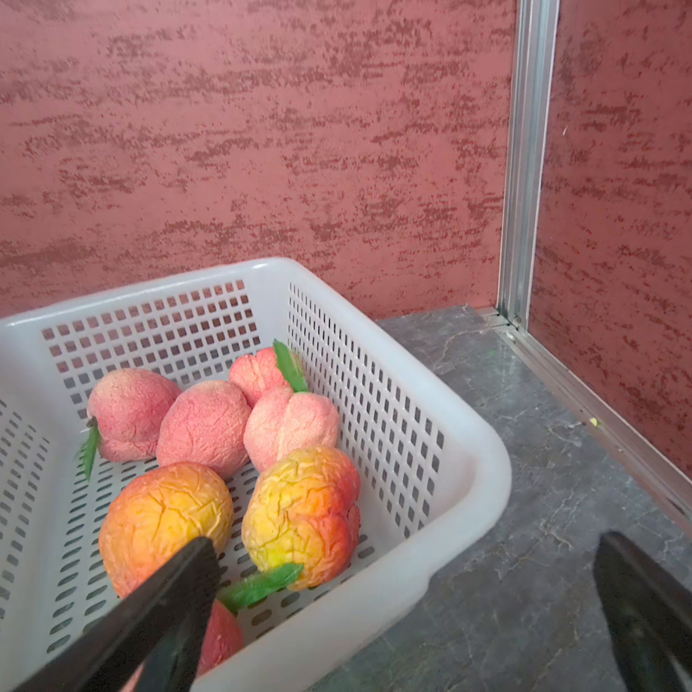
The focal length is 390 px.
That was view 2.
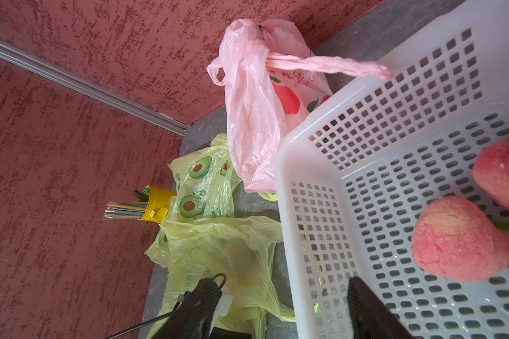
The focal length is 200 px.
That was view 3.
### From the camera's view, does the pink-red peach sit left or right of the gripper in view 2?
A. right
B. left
B. left

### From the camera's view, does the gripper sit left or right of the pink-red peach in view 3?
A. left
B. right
A. left

